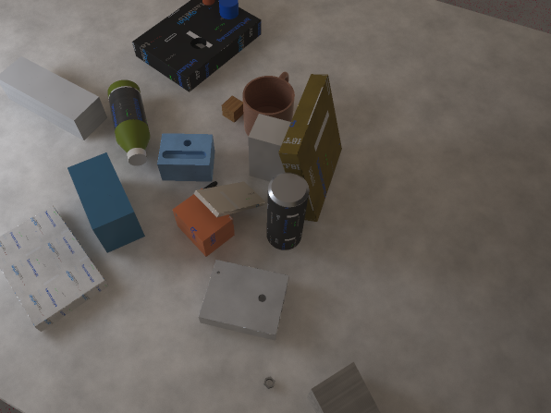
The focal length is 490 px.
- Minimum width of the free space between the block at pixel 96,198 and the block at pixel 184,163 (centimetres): 6.2 centimeters
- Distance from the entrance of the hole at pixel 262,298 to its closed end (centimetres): 1.0 centimeters
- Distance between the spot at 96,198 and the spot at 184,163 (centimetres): 14.4 centimeters
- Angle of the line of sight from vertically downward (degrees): 31 degrees
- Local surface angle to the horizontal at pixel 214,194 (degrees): 37 degrees
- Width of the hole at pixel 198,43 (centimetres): 3.0 centimeters
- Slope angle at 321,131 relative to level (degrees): 74 degrees
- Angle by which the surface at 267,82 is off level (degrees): 90 degrees
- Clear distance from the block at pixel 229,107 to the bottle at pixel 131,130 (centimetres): 12.9 centimeters
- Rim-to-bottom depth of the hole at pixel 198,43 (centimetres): 1.4 centimeters
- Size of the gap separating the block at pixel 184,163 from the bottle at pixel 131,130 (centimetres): 2.2 centimeters
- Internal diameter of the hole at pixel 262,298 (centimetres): 1.1 centimeters
